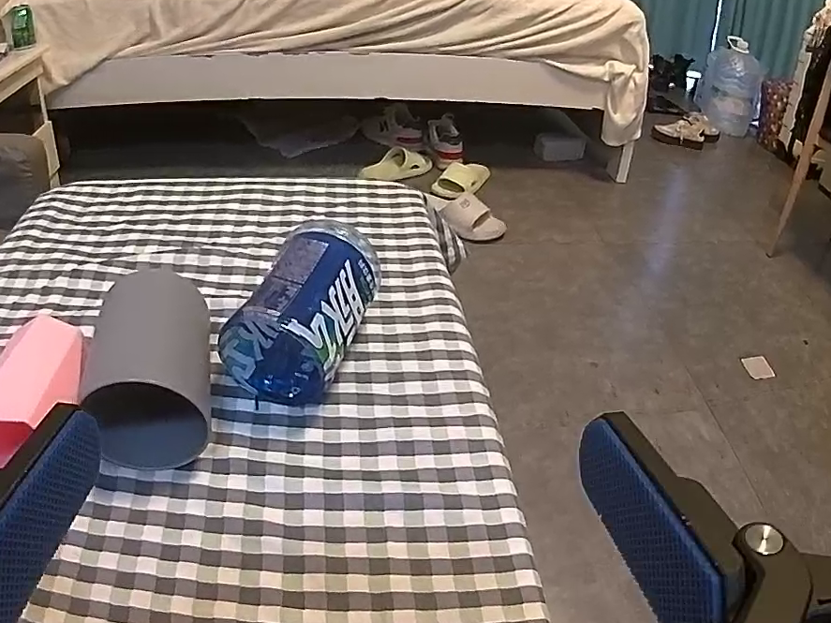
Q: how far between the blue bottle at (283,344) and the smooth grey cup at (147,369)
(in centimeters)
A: Approximately 7.4 cm.
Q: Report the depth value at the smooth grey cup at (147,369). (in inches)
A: Approximately 10.3 in.
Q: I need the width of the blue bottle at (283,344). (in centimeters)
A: Approximately 6.3 cm.
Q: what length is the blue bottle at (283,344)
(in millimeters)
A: Approximately 121 mm.
